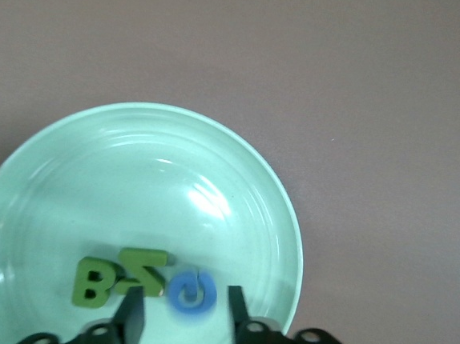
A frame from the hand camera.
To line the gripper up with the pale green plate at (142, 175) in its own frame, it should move 0.029 metres to the left and 0.064 metres up.
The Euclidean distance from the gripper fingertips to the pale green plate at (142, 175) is 0.081 metres.
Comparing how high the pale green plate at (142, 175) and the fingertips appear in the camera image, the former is higher.
